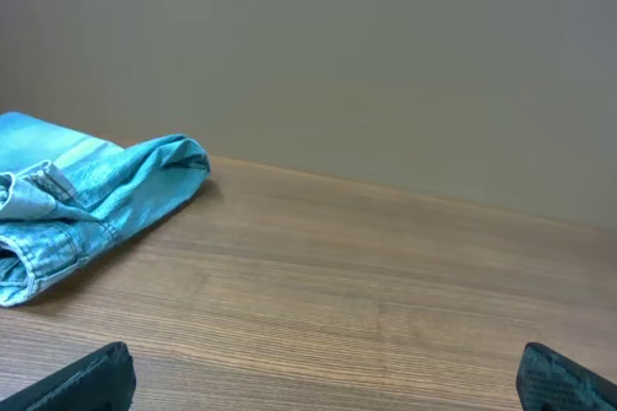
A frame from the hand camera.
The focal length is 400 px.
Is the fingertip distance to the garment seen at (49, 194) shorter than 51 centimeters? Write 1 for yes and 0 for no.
1
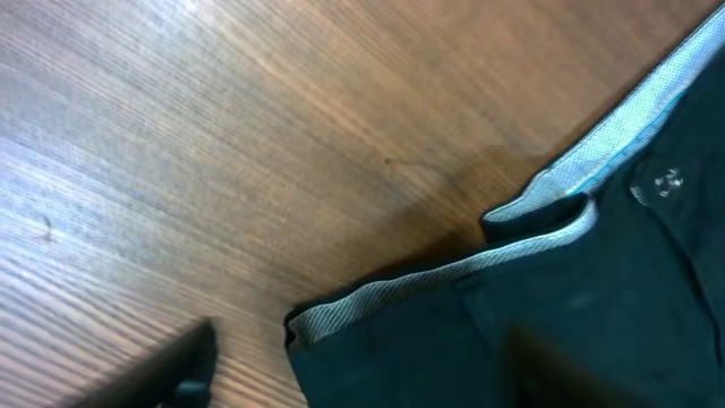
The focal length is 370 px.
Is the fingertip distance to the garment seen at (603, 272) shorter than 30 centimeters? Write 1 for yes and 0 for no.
1
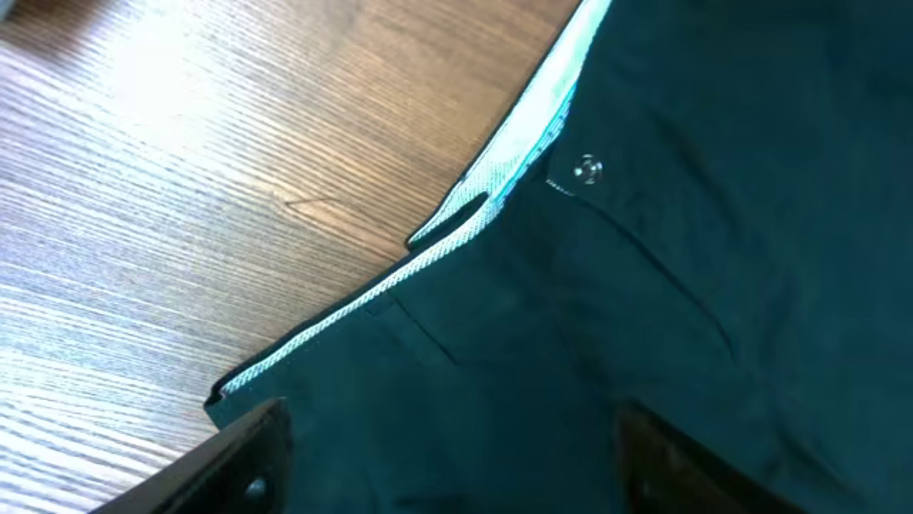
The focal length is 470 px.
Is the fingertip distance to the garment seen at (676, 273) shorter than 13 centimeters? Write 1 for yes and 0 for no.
0
